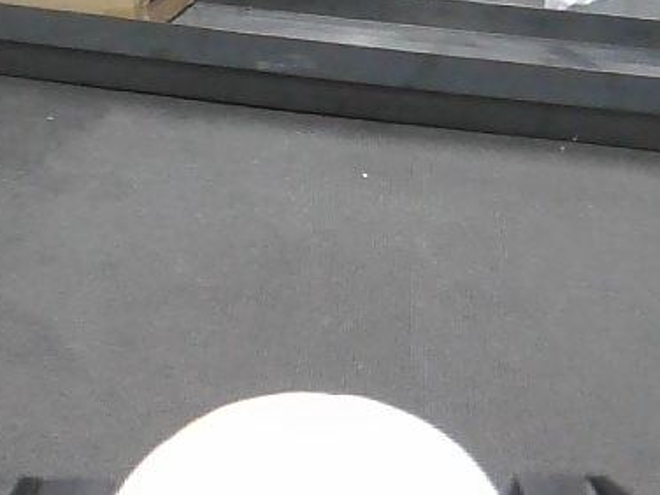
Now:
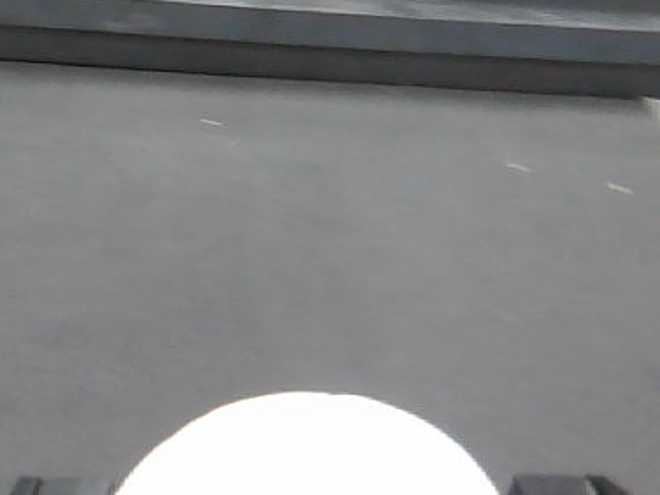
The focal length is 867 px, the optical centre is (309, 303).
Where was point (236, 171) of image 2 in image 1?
[390, 232]
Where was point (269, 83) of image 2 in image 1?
[424, 131]
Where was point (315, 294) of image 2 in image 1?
[482, 388]
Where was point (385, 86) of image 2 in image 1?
[551, 142]
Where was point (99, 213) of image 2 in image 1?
[246, 273]
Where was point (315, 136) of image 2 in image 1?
[475, 195]
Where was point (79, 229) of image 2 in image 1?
[226, 290]
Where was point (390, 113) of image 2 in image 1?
[557, 172]
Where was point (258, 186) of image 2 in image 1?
[415, 252]
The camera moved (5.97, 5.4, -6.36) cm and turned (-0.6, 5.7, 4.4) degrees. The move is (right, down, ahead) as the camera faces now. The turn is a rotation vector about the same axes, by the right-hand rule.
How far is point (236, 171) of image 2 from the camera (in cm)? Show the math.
Same point in image 1: (390, 232)
Lens distortion: small
Without the rotation = (390, 232) rotated by (0.6, -5.7, -4.4) degrees = (298, 220)
Shift in x = 298 - 236 = 62 px
Pixels from centre = 298 - 309 = -11 px
Depth = (focal length · move right - pixels from centre · move ahead) / shift = (867 · 5.97 - (-11) · (-6.36)) / 62 = (5175.99 - 69.96) / 62 = 5106.03 / 62 = 82.4 cm
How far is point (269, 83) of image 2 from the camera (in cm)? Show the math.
Same point in image 1: (424, 131)
Lens distortion: small
Without the rotation = (424, 131) rotated by (0.6, -5.7, -4.4) degrees = (324, 118)
Shift in x = 324 - 269 = 55 px
Pixels from centre = 324 - 309 = 15 px
Depth = (focal length · move right - pixels from centre · move ahead) / shift = (867 · 5.97 - 15 · (-6.36)) / 55 = (5175.99 - (-95.4)) / 55 = 5271.39 / 55 = 95.8 cm
